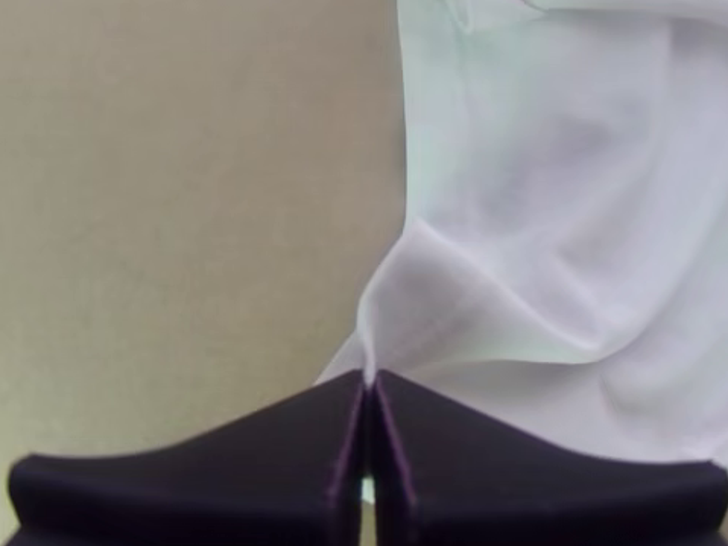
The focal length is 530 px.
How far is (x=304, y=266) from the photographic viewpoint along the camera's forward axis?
19.8 cm

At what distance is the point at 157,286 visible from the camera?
192mm

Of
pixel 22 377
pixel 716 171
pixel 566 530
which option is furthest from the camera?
pixel 716 171

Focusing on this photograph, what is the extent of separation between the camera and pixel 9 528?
17.3cm

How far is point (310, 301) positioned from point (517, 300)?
0.077 meters

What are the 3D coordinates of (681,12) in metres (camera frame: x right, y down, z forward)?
(0.180, -0.144, 0.230)

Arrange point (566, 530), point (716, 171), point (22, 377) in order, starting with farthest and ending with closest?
1. point (716, 171)
2. point (22, 377)
3. point (566, 530)

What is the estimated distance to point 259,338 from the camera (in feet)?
0.636

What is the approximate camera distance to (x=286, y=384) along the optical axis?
19.3cm

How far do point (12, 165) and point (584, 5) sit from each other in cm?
28.0

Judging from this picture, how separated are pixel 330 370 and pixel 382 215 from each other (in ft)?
0.206

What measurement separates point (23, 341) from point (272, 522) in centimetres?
19.5

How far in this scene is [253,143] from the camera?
0.202 m

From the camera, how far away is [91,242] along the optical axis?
7.52 inches

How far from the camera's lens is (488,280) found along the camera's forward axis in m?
0.184

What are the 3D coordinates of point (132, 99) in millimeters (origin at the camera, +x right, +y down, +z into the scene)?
(-98, -73, 199)

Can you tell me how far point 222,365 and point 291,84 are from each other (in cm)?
11.6

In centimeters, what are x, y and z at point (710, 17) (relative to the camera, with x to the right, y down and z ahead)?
(20.6, -14.8, 23.3)

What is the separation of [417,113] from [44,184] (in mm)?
162

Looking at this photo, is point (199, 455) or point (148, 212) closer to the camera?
point (199, 455)

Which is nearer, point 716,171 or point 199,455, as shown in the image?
point 199,455

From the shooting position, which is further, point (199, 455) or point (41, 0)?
point (41, 0)

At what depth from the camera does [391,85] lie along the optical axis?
0.210 meters
